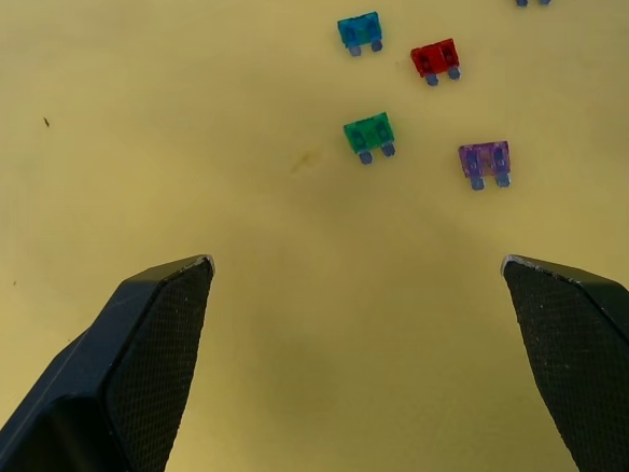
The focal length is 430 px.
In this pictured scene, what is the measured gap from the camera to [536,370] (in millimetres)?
88

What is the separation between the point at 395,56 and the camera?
193mm

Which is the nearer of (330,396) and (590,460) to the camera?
(590,460)

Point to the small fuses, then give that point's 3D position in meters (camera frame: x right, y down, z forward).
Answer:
[435,58], at (0.053, -0.078, 0.186)

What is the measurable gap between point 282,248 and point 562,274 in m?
0.100

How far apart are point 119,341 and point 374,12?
189 mm

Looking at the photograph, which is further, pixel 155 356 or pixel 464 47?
pixel 464 47

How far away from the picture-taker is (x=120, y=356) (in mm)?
60

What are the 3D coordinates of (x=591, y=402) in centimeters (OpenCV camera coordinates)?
(4.6, 2.8, 7.0)

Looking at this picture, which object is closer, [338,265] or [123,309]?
[123,309]

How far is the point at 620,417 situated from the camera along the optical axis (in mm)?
63

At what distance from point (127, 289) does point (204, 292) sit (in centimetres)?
2.6

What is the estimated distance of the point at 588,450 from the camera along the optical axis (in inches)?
2.78

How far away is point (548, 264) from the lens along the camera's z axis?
0.089 metres

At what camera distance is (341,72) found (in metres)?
0.193

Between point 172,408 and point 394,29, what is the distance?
0.615 ft

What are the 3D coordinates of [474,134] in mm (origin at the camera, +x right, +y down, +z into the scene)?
(66, -42, 174)

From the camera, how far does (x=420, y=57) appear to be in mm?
189
